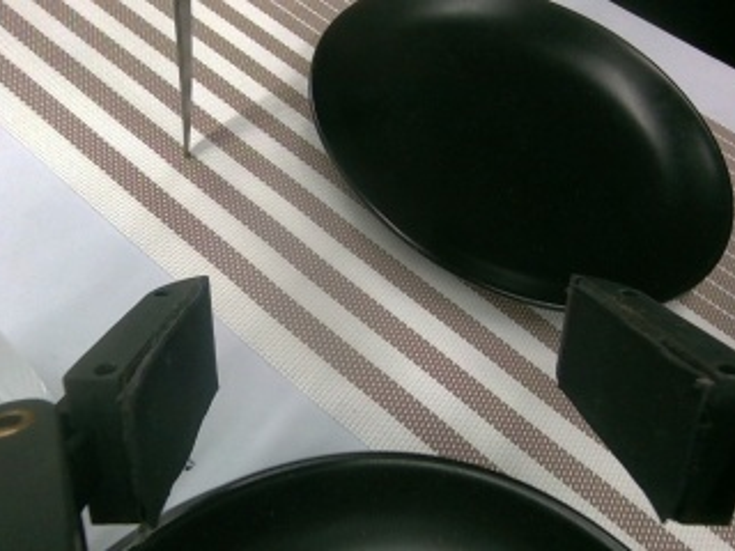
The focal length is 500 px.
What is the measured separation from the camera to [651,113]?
11.04 inches

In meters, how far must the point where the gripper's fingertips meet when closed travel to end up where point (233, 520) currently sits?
0.068

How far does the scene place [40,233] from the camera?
184 mm

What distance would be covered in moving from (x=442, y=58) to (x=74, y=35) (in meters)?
0.192

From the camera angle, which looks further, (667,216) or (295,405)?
(667,216)

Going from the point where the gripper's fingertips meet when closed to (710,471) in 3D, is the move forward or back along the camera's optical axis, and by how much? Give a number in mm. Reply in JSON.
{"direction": "back", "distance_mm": 43}

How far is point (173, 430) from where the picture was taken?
7.6 centimetres

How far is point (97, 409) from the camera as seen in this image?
6.1 cm

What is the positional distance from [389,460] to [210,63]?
21.4 cm

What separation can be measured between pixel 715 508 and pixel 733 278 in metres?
0.230

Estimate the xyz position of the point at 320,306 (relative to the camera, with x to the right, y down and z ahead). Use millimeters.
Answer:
(-19, 12, 197)

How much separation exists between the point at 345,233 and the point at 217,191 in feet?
0.192

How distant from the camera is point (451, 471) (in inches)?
5.55

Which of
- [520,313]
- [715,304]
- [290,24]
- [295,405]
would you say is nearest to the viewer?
[295,405]

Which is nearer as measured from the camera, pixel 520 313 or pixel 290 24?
pixel 520 313

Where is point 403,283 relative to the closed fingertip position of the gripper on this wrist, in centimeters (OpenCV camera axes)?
(1.2, -0.4, 9.7)

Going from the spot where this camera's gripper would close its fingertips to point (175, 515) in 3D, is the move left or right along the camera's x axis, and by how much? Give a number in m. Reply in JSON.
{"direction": "left", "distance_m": 0.050}

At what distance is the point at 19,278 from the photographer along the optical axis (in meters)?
0.173

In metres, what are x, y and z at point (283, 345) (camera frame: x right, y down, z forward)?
(-0.032, 0.026, 0.185)

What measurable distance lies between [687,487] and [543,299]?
0.399 feet

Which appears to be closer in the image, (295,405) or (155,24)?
(295,405)

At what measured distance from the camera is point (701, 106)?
1.082 ft

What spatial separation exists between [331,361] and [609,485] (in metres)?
0.112

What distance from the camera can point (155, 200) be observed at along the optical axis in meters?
0.203

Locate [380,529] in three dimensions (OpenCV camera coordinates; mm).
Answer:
(3, 70, 138)

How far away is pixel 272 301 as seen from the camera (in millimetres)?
193

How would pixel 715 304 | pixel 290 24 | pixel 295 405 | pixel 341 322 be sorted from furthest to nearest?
pixel 290 24
pixel 715 304
pixel 341 322
pixel 295 405
